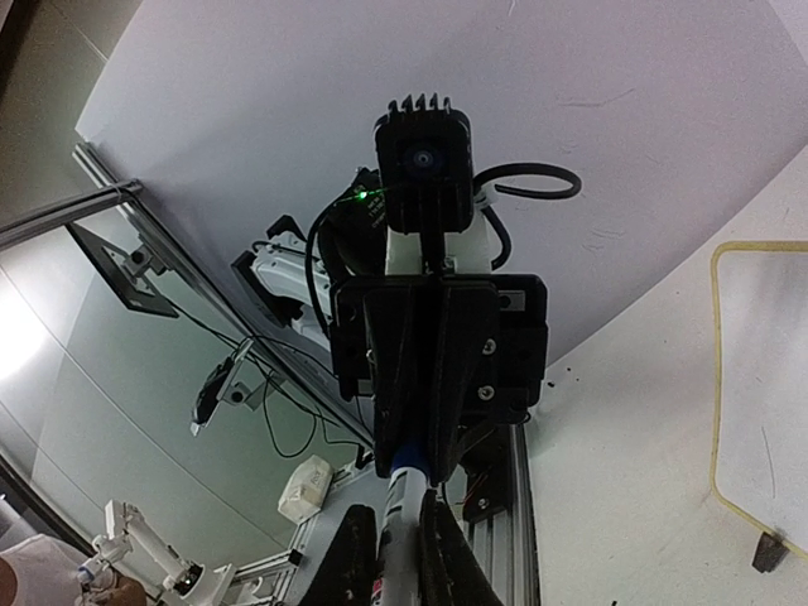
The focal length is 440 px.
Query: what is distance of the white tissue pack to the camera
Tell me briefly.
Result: 86.6 centimeters from the camera.
